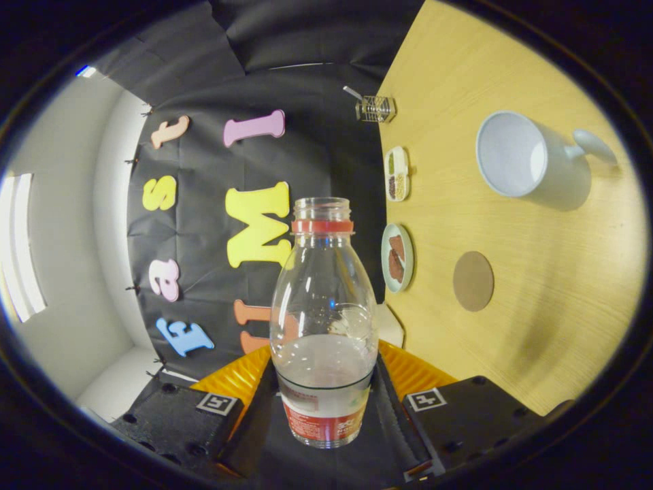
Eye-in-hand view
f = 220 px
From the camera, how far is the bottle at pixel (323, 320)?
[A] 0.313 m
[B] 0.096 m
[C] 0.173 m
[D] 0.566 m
B
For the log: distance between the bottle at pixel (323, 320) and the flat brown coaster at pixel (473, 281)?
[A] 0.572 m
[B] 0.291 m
B
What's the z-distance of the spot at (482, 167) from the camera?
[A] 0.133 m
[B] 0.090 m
A
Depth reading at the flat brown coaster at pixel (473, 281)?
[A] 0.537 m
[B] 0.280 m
B
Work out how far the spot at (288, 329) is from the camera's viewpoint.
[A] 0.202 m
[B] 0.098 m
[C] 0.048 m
B
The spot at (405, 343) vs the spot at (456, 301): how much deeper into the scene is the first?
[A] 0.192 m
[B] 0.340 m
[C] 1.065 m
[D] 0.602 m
A
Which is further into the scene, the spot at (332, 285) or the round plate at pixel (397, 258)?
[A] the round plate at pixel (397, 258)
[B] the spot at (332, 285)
A
